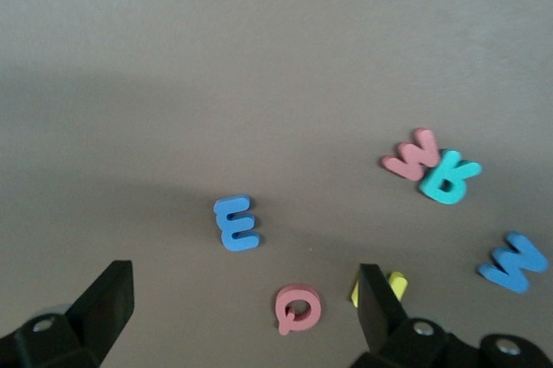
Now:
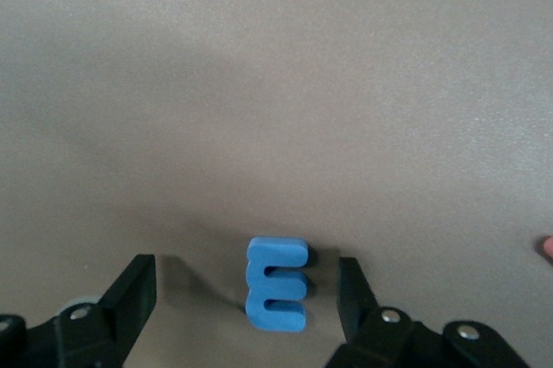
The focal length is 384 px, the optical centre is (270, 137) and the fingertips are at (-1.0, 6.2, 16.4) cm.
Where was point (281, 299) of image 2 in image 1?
[241, 230]
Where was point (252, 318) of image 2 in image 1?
[226, 245]
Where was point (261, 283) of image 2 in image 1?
[227, 225]
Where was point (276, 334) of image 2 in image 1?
[242, 252]
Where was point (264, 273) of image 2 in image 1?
[227, 219]
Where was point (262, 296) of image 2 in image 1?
[229, 232]
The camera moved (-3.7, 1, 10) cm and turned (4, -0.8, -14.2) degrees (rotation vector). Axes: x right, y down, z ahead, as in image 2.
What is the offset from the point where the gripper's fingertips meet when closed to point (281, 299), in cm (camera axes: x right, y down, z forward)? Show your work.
In image 1: (241, 230)
Lens distortion: small
Corrected for the turn = (241, 230) rotated by (-4, 0.8, 14.2) degrees = (220, 249)
Disparity in x = 220 − 281 = -61 px
Pixels from centre = 220 − 270 = -50 px
Depth = (focal length × move right − pixels from centre × move ahead) ÷ disparity = (384 × (-3.7) − (-50) × 10) ÷ (-61) = (-1420.8 − (-500)) ÷ (-61) = -920.8 ÷ (-61) = 15.1 cm
Right of the camera = (x − centre x) × depth ÷ focal length = (281 − 270) × 15.1 ÷ 384 = 0.4 cm
Down from the camera = (y − centre y) × depth ÷ focal length = (299 − 137) × 15.1 ÷ 384 = 6.4 cm
Offset = (right, down, depth) − fingertips = (0.4, 6.4, 15.1) − (-1.0, 6.2, 16.4) = (1.4, 0.2, -1.3) cm
Would closing now pinch that exact spot? yes
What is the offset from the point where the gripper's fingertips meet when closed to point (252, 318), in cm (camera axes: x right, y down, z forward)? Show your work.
In image 1: (226, 245)
Lens distortion: small
Corrected for the turn = (226, 245) rotated by (-4, 0.8, 14.2) degrees = (202, 260)
Disparity in y = 260 − 318 = -58 px
Pixels from centre = 260 − 137 = 123 px
Depth = (focal length × move down − pixels from centre × move ahead) ÷ disparity = (384 × 1 − 123 × 10) ÷ (-58) = (384 − 1230) ÷ (-58) = -846 ÷ (-58) = 14.6 cm
Right of the camera = (x − centre x) × depth ÷ focal length = (252 − 270) × 14.6 ÷ 384 = -0.7 cm
Down from the camera = (y − centre y) × depth ÷ focal length = (318 − 137) × 14.6 ÷ 384 = 6.9 cm
Offset = (right, down, depth) − fingertips = (-0.7, 6.9, 14.6) − (-1.0, 6.2, 16.4) = (0.3, 0.7, -1.8) cm
Would closing now pinch that exact spot? yes
